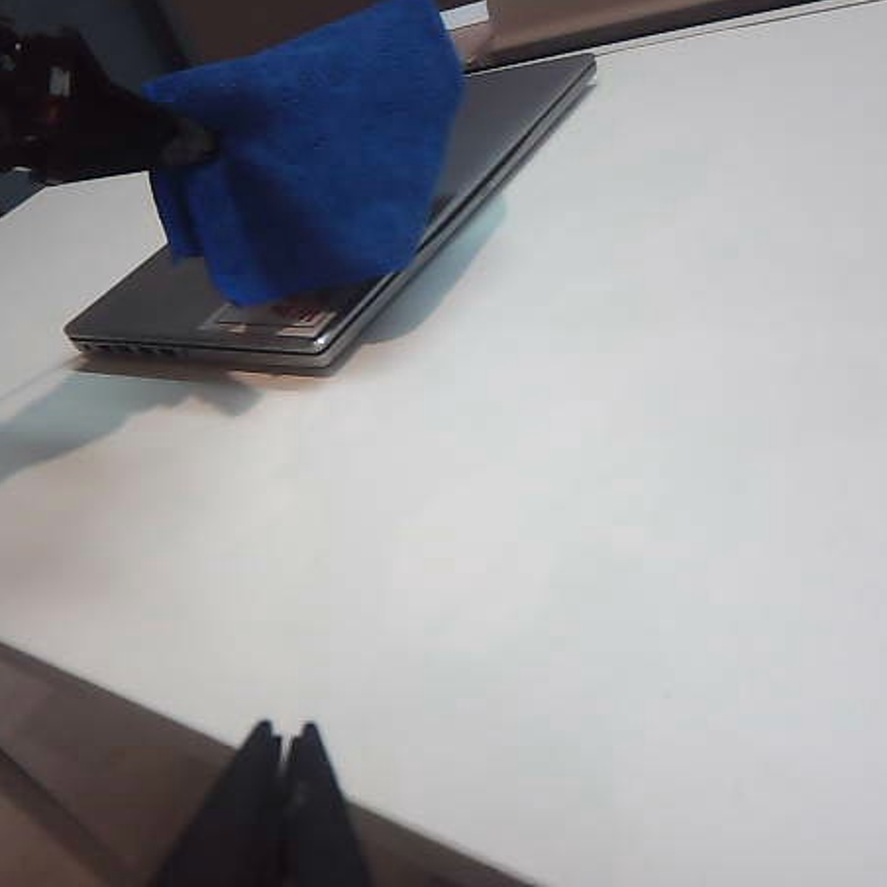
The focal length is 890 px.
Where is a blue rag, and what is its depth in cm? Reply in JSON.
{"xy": [332, 122], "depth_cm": 40.1}
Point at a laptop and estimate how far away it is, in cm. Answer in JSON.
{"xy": [161, 313], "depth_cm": 52.7}
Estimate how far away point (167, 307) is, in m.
0.529
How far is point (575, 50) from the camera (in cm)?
69.2
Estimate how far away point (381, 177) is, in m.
0.406
